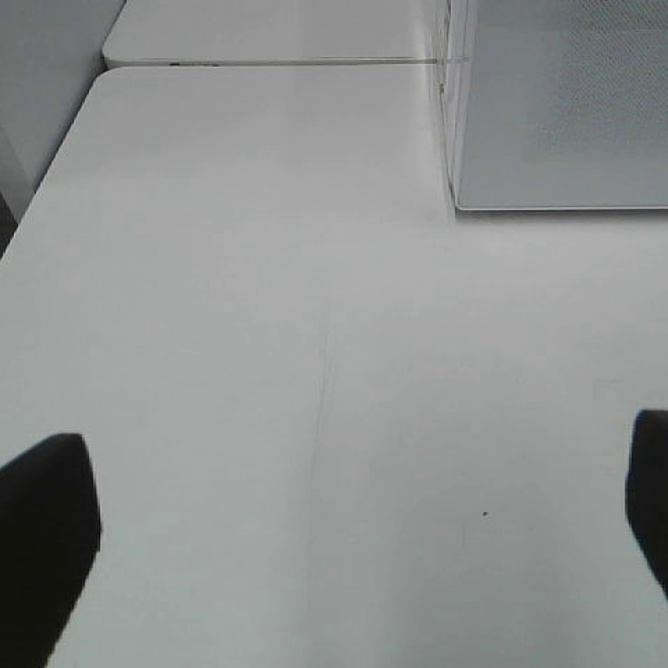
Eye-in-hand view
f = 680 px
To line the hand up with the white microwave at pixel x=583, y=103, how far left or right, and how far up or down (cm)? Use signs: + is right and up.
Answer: +15, +3
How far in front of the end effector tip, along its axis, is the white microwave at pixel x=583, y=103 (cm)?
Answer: 37
